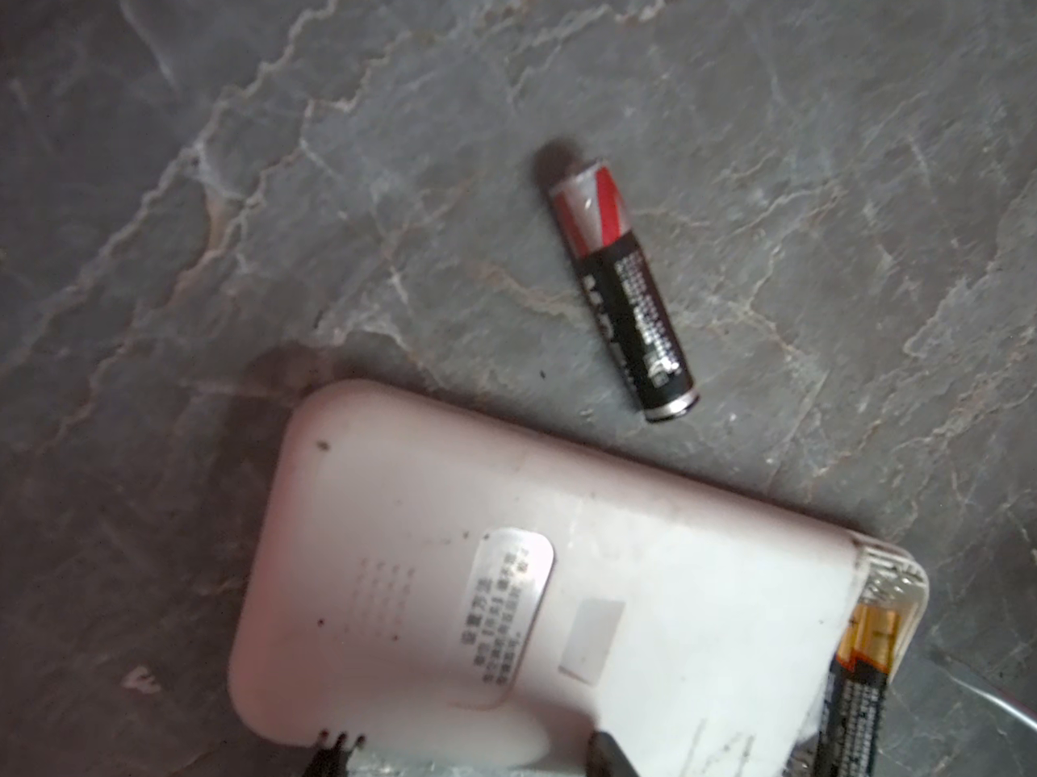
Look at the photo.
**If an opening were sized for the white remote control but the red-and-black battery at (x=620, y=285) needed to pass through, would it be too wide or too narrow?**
Too wide

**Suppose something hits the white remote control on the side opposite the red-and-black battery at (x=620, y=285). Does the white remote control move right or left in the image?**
Right

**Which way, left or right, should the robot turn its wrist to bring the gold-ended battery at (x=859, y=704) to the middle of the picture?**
Right

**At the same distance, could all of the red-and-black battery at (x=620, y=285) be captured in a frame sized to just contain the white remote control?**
Yes

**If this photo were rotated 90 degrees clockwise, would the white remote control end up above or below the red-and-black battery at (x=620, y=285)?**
Above

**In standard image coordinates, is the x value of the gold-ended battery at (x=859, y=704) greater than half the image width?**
Yes

